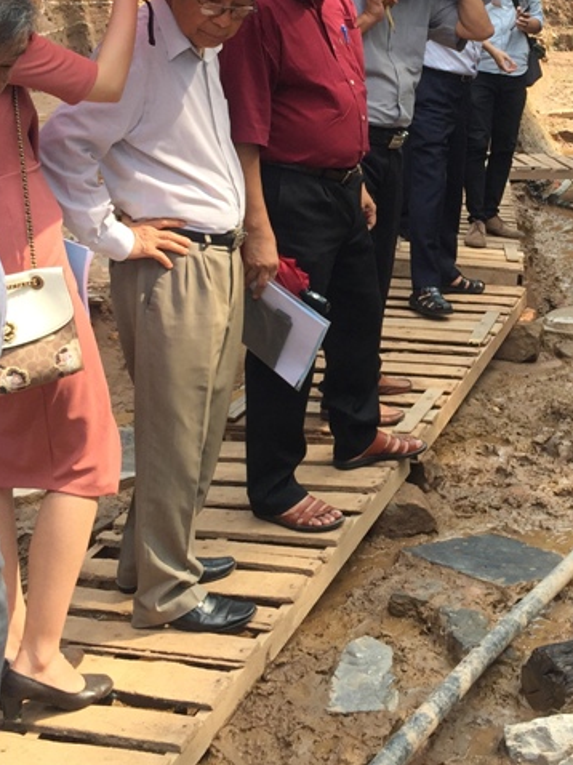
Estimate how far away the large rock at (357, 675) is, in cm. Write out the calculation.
Opposite edges: (364, 635), (363, 712)
Physical span ~ 21.2 cm
Span in pixels = sqrt((364 - 363)**2 + (712 - 635)**2) = 77 px
Focal length ~ 1260 px
Depth = focal length * physical span / span in pixels = 1260 * 21.2 / 77 = 346.9 cm
